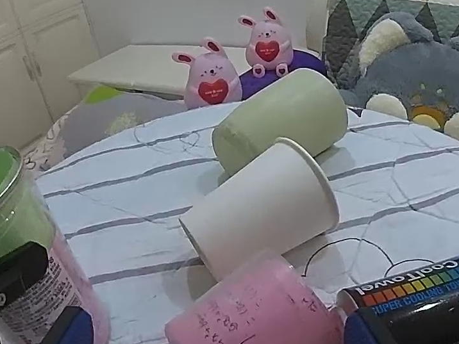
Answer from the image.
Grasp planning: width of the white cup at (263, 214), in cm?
6.0
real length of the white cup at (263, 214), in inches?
3.6
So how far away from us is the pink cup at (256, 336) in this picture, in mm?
173
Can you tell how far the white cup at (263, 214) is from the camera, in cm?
24.2
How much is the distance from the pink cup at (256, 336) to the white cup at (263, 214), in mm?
88
